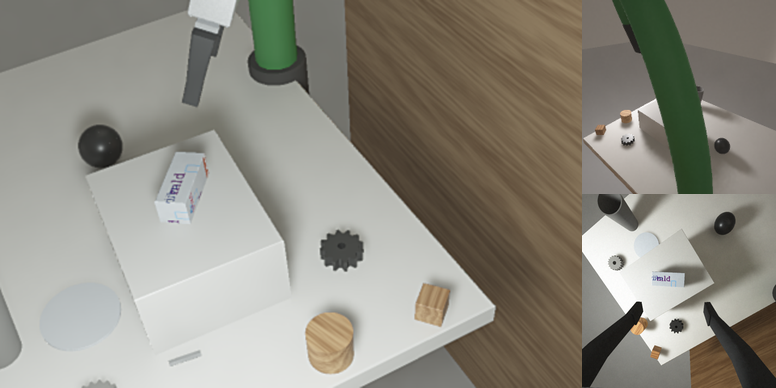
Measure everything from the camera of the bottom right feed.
Between the surface at (772, 196) and the cup at (621, 215), the more distant from the lens is the surface at (772, 196).
The picture puts the box at (668, 279) at a depth of 24.9 centimetres.
Between the ball at (724, 223) and the coaster at (645, 244), the greater distance from the camera belongs to the coaster.
The surface at (691, 361) and the cylinder at (639, 326) differ in depth, and the closer of them is the cylinder at (639, 326).
The additional distance from the camera to the gear at (675, 327), beyond the surface at (719, 338), is 28.3 centimetres.
The distance from the camera to the block at (656, 352) comes out to 38.1 centimetres.
The range from the camera to the surface at (629, 299) is 39.9 centimetres.
